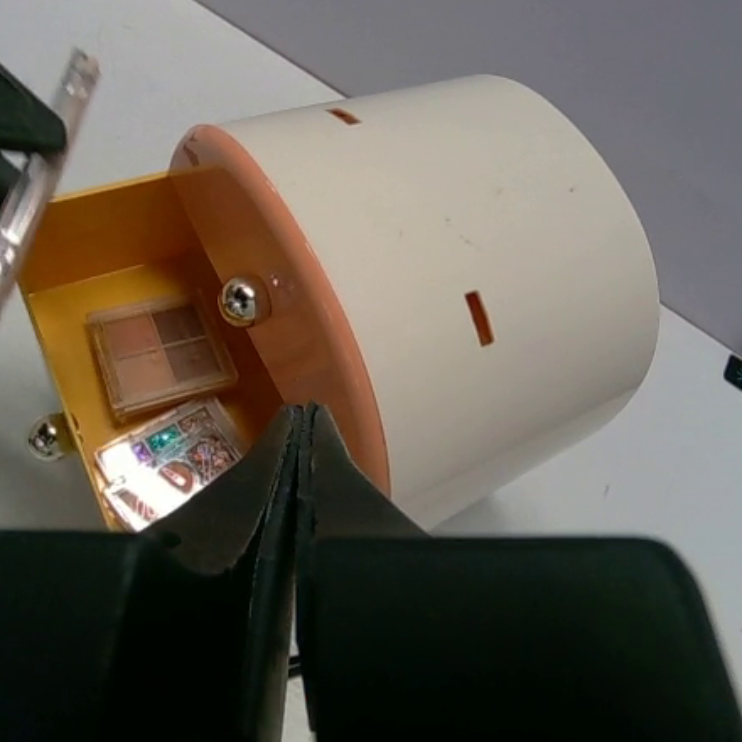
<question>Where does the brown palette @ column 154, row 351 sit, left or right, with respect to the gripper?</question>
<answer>left</answer>
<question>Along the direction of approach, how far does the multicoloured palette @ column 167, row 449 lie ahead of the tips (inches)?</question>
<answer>3.8 in</answer>
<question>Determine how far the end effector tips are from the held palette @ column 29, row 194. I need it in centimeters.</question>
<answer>14.9 cm</answer>
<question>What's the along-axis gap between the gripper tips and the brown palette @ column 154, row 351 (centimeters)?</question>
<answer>14.8 cm</answer>
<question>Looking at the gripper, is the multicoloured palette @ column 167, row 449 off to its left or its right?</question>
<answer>left</answer>
